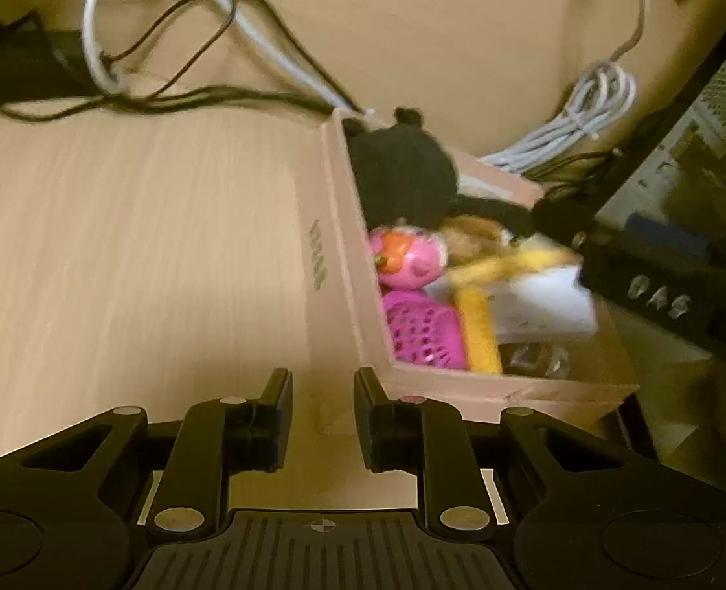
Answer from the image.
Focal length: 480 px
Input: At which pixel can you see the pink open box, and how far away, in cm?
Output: x=327, y=236, 26.6 cm
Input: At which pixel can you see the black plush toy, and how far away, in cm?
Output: x=405, y=171, 29.3 cm
